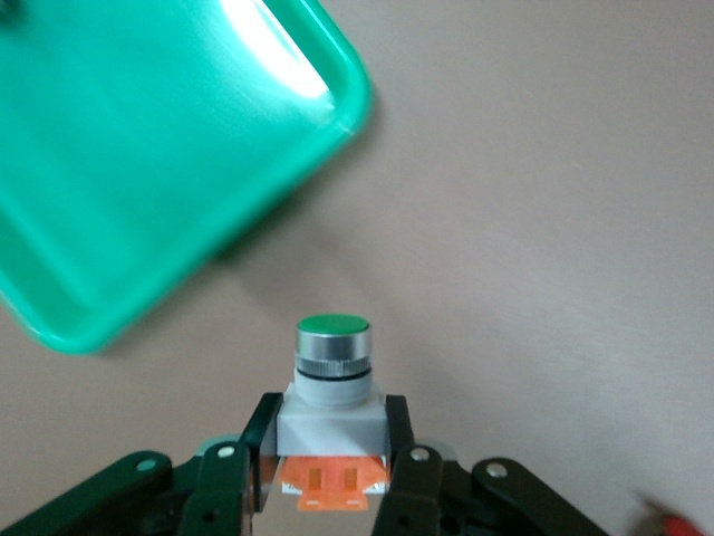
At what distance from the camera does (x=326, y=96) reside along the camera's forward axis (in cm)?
24.5

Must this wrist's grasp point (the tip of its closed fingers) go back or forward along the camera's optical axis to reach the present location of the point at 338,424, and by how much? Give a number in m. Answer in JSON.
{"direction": "back", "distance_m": 0.029}

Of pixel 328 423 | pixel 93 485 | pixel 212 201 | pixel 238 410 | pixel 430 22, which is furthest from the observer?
pixel 238 410

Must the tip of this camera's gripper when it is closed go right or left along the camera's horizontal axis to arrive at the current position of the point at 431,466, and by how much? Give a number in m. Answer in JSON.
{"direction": "right", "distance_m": 0.029}

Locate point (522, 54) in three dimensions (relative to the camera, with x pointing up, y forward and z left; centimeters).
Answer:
(11.8, 23.2, -8.8)

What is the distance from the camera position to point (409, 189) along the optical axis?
25.0 centimetres

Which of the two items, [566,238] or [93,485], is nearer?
[93,485]

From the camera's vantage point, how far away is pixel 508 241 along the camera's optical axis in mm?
249

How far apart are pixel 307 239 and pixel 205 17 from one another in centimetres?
14.0

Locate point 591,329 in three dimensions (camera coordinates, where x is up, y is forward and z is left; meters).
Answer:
(-0.034, 0.252, -0.136)

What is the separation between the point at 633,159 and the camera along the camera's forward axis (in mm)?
235

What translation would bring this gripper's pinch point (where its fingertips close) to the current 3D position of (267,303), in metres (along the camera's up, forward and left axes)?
(0.043, 0.106, 0.048)

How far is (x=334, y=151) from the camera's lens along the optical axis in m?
0.228

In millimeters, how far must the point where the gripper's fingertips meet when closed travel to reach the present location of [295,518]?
171

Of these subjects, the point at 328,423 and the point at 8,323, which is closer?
the point at 328,423

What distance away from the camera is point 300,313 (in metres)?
0.269

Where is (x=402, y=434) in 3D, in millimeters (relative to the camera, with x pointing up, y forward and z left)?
(-49, 130, -13)

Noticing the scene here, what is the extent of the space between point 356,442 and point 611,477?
218mm

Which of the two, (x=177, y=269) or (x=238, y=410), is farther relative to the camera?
(x=238, y=410)

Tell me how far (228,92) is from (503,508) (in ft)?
0.810

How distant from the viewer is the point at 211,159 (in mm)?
258

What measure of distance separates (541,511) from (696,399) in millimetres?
226

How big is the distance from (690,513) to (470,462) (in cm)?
13.6

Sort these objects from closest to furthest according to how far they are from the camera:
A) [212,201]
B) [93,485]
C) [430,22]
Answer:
[93,485], [430,22], [212,201]

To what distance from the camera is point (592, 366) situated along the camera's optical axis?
25.6 centimetres

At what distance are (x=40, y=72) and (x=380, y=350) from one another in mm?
268

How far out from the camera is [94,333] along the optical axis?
10.09 inches
